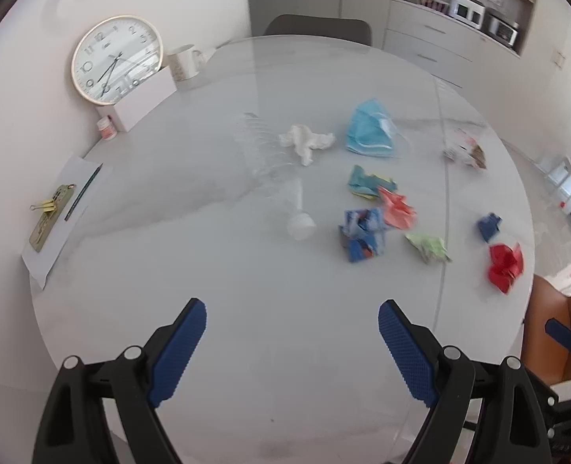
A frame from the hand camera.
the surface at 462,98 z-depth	0.523 meters
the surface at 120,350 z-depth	0.232 meters
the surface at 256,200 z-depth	0.335 meters
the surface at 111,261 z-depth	0.295 meters
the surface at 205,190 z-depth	0.349 meters
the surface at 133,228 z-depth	0.322 meters
